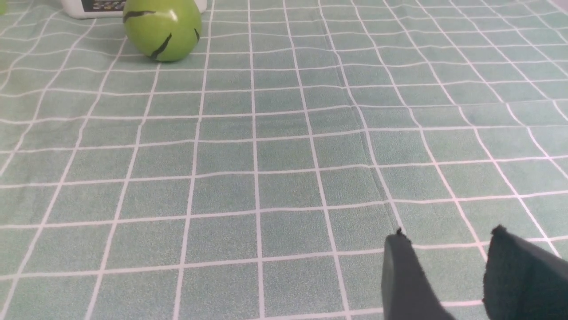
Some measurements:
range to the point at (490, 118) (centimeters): 36
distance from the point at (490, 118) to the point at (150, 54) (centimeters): 33
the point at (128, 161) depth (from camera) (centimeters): 32
